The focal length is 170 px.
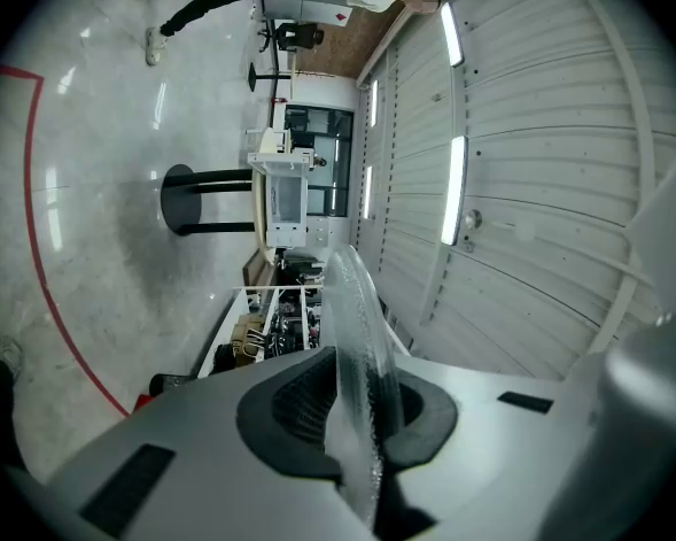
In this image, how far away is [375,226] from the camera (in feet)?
14.156

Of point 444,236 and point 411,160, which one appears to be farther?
point 411,160

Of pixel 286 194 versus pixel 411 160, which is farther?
pixel 411 160

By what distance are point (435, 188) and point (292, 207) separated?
2437 mm

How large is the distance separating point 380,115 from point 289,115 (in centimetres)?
300.8

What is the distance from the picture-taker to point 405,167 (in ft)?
10.091

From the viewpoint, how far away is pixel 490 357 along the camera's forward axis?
156.6 centimetres

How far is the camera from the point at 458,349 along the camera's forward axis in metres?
2.067

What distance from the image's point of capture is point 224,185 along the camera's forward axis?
1.357m

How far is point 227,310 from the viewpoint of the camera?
2240 mm

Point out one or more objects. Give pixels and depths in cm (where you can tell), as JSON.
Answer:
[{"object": "white box-like appliance", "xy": [280, 187], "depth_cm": 100.6}, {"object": "plate", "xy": [357, 326]}]

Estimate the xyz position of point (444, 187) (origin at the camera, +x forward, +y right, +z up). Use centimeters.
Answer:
(220.3, 159.4, 122.5)

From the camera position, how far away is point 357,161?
209.07 inches

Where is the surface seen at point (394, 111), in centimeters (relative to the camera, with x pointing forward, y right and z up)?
(311.8, 132.9, 373.6)

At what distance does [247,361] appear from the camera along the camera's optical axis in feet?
5.309

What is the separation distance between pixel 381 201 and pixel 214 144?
3554 millimetres

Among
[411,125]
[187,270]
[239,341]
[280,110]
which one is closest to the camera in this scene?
[187,270]

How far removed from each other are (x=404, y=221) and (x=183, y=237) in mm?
3495
